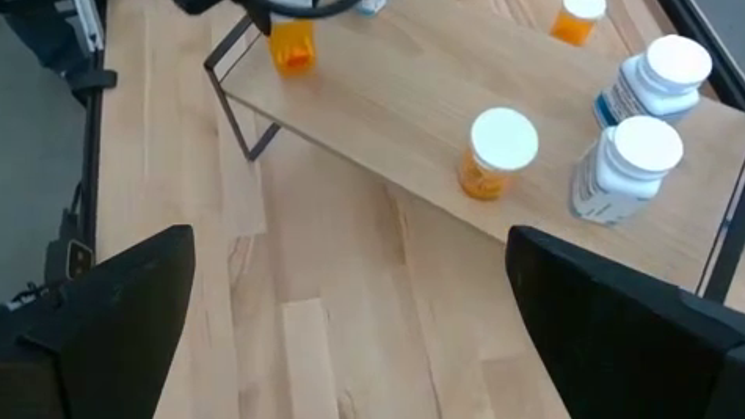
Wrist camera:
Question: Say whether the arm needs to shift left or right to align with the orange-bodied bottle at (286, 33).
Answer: left

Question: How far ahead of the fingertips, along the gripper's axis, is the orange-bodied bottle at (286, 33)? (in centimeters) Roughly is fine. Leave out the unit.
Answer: 33

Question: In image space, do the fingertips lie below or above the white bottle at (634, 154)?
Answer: below

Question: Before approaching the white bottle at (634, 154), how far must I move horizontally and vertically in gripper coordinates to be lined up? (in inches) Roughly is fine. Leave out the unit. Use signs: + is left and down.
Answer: -8, 2

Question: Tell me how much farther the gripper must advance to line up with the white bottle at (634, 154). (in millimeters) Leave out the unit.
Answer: 197

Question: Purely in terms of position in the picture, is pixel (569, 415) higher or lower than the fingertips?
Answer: lower

